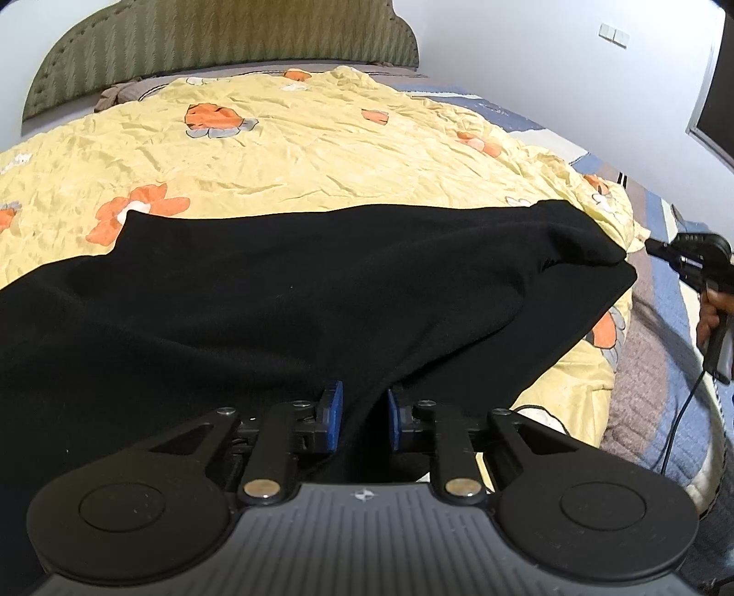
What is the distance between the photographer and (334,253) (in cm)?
23.9

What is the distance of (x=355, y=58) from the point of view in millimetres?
1513

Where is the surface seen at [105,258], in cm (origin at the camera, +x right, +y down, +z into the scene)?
(-17.6, -3.3, 18.4)

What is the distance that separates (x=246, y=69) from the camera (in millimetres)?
1024

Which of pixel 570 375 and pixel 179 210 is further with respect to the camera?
pixel 179 210

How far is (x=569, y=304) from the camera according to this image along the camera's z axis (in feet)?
0.866

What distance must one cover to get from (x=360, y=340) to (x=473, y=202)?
0.832ft

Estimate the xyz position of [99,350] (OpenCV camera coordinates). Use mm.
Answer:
(-136, 23, 138)

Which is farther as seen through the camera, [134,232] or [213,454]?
[134,232]

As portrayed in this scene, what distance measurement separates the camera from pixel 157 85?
0.719 meters

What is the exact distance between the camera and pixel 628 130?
1.242 m

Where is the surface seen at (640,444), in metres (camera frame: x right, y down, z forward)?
(0.228, 0.114, 0.199)

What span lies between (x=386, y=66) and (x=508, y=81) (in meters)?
0.739

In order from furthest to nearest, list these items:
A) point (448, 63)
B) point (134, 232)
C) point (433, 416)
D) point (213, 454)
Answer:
point (448, 63) > point (134, 232) > point (433, 416) > point (213, 454)

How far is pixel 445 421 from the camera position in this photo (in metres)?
0.091

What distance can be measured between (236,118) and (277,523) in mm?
515

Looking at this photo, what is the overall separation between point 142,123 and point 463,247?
508 mm

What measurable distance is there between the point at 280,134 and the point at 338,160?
3.95 inches

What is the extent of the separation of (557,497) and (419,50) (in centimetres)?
256.5

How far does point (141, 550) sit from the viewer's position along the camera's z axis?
37mm

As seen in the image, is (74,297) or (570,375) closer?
(74,297)

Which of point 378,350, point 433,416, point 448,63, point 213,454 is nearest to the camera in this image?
point 213,454

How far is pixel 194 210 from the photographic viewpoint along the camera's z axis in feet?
0.856
